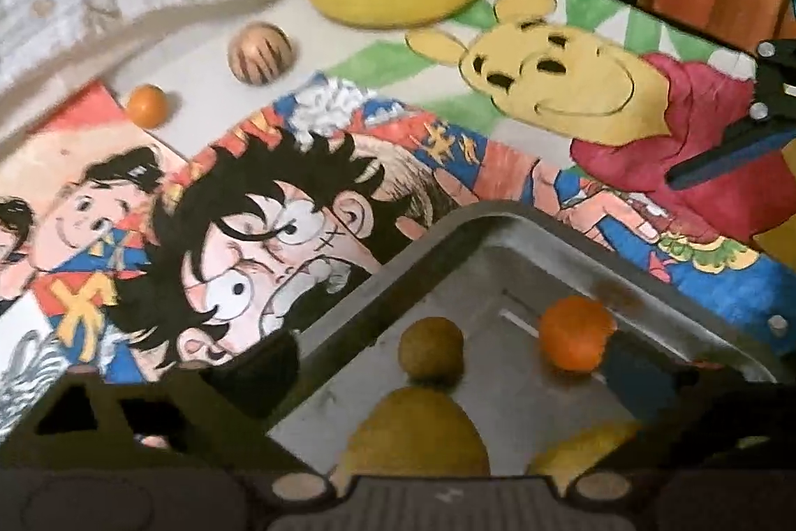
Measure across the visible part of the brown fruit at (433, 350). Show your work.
Real size ≈ 2.8 cm
Endpoints: (398, 350), (463, 350)
Size in pixels = 463 - 398 = 65 px
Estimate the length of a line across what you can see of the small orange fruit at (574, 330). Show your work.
Real size ≈ 3.2 cm
Endpoints: (558, 367), (589, 298)
Size in pixels = √((589 - 558)² + (367 - 298)²) = 76 px
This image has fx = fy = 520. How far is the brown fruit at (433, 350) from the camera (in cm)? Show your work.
Distance = focal length × real size / size in pixels = 520 × 2.8 / 65 = 22.4 cm
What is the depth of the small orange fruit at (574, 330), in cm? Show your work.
Distance = focal length × real size / size in pixels = 520 × 3.2 / 76 = 21.9 cm
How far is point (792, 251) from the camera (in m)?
0.265
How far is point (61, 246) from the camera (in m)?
0.268
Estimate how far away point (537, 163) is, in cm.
29.6
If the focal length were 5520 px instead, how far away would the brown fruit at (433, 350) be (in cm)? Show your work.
Distance = focal length × real size / size in pixels = 5520 × 2.8 / 65 = 237.8 cm
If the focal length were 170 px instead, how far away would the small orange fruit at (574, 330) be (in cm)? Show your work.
Distance = focal length × real size / size in pixels = 170 × 3.2 / 76 = 7.2 cm
